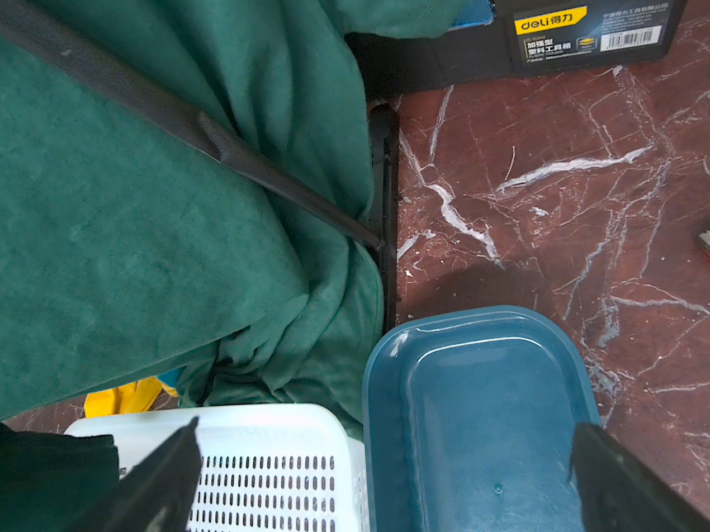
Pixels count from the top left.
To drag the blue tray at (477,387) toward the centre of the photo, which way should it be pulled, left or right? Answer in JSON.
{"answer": "left"}
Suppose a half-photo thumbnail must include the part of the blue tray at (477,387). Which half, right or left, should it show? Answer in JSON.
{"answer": "right"}
